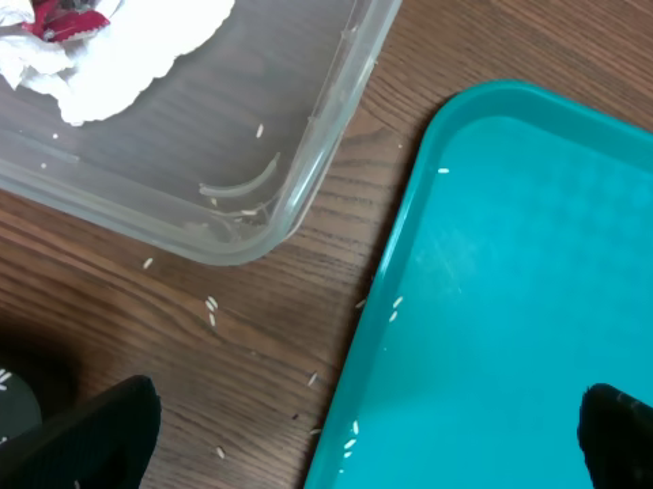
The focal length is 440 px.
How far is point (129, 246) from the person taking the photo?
8.88 inches

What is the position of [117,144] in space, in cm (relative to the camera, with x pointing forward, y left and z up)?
(22.3, 9.9, 4.8)

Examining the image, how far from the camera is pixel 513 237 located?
0.766 ft

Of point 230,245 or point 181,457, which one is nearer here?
point 230,245

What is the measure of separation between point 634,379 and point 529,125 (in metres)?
0.159

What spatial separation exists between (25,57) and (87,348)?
13.1cm

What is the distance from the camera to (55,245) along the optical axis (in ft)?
0.735

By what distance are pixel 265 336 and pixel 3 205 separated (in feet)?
0.451

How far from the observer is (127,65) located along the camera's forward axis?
0.207 metres

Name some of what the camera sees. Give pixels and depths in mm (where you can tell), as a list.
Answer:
- small red wrapper [64,21]: 195 mm
- clear plastic rectangular tub [302,177]
- crumpled white napkin [139,61]: 207 mm
- large teal serving tray [588,245]: 236 mm

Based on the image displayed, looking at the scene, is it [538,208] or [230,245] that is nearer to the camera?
[230,245]

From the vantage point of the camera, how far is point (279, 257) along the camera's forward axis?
230mm

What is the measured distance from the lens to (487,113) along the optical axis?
0.231 m

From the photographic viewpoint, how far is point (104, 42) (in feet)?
0.679

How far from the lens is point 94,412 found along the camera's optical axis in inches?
3.11

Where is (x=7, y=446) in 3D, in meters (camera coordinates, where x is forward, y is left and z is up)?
(0.068, 0.046, -0.029)

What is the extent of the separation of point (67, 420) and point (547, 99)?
0.240 m
